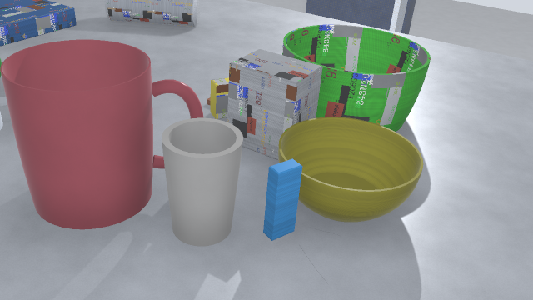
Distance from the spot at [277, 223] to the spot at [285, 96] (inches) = 5
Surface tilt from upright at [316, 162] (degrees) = 42
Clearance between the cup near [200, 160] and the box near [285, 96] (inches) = 3
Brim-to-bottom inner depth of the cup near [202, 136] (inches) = 3
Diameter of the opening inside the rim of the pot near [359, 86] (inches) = 6
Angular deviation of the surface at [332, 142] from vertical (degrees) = 24
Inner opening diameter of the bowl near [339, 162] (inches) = 4
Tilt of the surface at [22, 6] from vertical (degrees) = 90
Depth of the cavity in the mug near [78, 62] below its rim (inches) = 4
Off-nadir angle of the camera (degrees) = 59
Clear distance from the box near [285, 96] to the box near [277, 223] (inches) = 3
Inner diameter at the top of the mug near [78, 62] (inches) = 4
